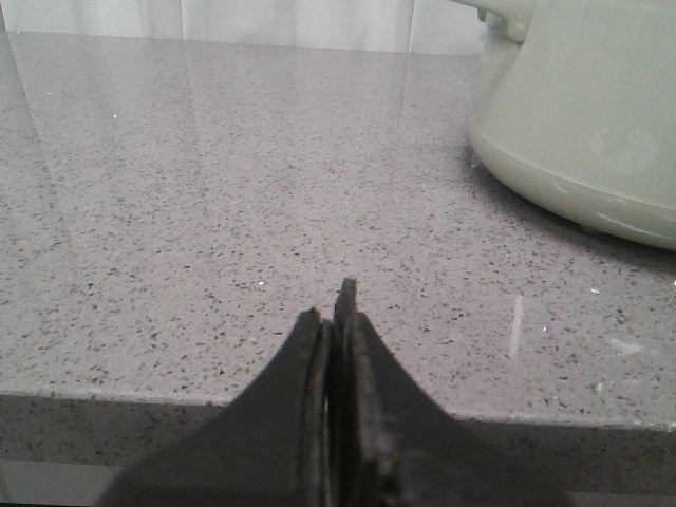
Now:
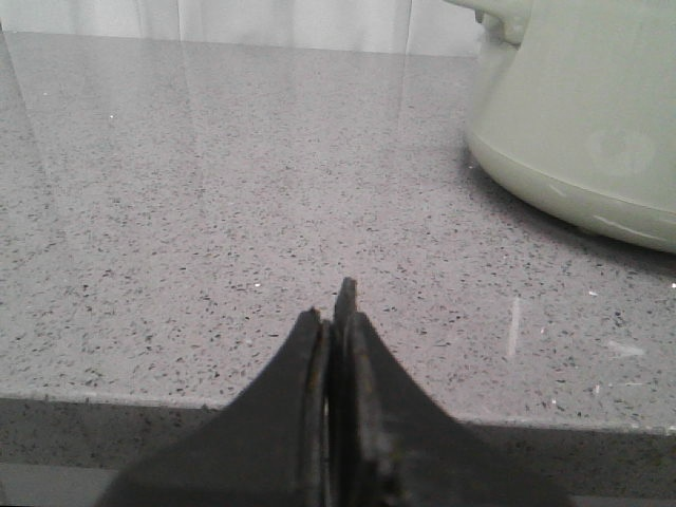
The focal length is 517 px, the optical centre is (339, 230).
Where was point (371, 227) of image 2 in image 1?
[374, 226]
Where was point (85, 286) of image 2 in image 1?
[90, 285]
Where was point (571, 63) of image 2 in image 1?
[574, 62]
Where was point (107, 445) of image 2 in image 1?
[113, 441]
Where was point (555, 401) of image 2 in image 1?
[557, 398]
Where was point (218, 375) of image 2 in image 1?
[222, 372]
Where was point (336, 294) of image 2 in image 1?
[338, 292]
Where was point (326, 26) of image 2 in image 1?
[329, 25]
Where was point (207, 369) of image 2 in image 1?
[212, 366]
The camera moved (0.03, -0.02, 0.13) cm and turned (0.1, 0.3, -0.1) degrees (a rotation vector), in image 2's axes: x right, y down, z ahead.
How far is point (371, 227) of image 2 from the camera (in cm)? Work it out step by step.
Same point in image 1: (374, 226)
Lens distortion: small
Corrected for the turn = (374, 226) rotated by (-0.1, -0.3, 0.1) degrees = (371, 227)
Parallax in x = 371 - 371 = 0 px, too small to triangulate
Depth by eye: about 29.6 cm
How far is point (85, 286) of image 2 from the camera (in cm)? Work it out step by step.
Same point in image 1: (90, 285)
Lens distortion: small
Corrected for the turn = (90, 285) rotated by (-0.1, -0.3, 0.1) degrees = (87, 286)
Parallax in x = 87 - 85 = 2 px, too small to triangulate
Depth by eye: about 23.7 cm
